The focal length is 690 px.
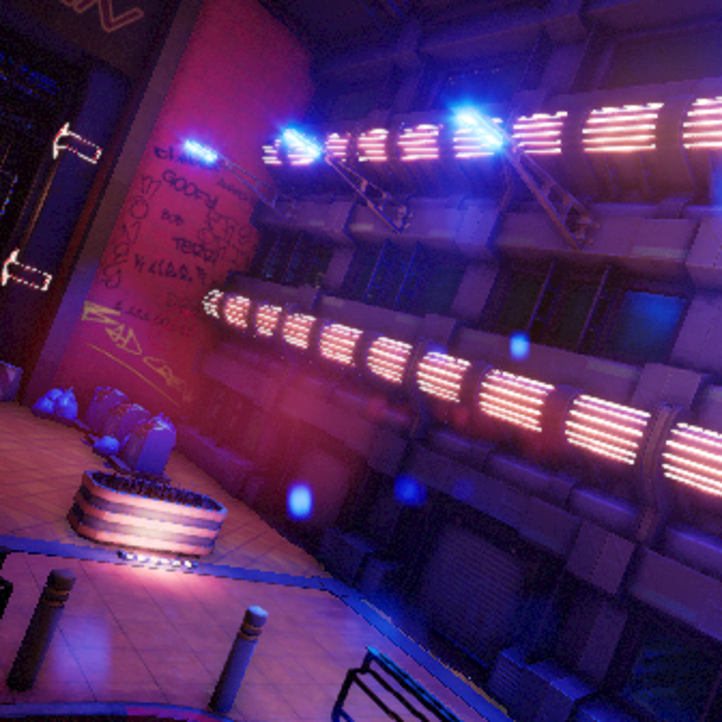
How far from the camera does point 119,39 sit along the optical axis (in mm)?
20140

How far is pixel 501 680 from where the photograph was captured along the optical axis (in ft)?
32.0

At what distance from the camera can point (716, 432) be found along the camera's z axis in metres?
8.24

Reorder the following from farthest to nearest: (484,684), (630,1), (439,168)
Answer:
(439,168) > (630,1) > (484,684)

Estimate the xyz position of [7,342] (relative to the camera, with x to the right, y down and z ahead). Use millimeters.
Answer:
(-9652, -404, 20159)

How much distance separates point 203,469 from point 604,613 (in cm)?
1210

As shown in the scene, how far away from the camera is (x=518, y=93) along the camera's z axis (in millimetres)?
13687

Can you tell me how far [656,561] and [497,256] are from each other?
666cm

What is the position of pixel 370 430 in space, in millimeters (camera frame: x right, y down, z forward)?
(251, 1461, 13947)

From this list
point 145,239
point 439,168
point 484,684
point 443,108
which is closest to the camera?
point 484,684

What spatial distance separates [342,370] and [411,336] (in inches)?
85.3

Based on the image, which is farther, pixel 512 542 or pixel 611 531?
pixel 512 542

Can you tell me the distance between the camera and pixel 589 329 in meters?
11.1

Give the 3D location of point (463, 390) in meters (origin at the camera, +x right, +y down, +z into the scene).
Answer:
(1.76, 0.52, 11.49)

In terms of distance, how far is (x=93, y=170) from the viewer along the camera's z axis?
811 inches

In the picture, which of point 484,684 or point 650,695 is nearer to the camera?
point 650,695

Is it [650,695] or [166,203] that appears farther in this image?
[166,203]

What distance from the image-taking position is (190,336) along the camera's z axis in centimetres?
2075

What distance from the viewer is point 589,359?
413 inches

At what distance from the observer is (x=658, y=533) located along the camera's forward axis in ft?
29.1

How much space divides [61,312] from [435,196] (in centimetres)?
1007

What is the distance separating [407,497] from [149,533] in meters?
4.58

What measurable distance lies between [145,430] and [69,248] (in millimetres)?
7353
